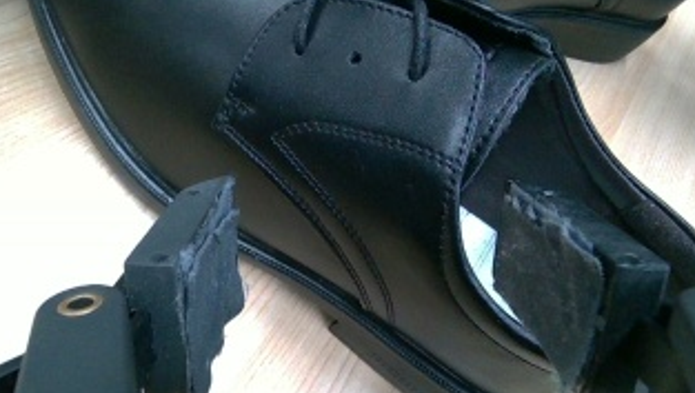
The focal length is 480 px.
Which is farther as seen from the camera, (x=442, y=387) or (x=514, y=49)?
(x=442, y=387)

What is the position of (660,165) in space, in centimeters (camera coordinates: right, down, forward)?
(19.7, -1.9, 31.4)

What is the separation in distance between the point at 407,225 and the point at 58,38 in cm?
14.6

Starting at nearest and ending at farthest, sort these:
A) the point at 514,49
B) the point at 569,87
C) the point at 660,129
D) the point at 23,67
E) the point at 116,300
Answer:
the point at 116,300, the point at 514,49, the point at 569,87, the point at 23,67, the point at 660,129

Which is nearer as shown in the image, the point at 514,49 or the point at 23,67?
the point at 514,49

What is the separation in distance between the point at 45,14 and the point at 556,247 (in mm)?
189

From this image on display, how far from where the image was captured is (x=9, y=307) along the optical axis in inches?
5.90

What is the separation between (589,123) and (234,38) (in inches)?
4.53

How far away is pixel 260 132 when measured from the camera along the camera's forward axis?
139 millimetres

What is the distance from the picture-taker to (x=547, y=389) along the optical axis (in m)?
0.143

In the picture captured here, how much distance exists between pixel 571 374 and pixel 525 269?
0.021 m

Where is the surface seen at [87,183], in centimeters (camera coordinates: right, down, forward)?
(-9.7, -0.5, 17.5)

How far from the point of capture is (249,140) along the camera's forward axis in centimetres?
14.2

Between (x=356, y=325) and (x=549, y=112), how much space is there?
0.317 feet

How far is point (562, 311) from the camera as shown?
83mm

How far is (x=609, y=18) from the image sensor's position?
29.4 centimetres

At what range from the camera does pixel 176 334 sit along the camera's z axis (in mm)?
71

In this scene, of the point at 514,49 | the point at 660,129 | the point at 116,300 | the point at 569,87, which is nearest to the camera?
the point at 116,300

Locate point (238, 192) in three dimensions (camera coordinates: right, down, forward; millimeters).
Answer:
(-36, -1, 156)

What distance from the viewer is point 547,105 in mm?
159

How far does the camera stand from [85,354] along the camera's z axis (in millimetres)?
58

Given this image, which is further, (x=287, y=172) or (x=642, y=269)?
(x=287, y=172)

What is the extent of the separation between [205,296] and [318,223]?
0.063 meters
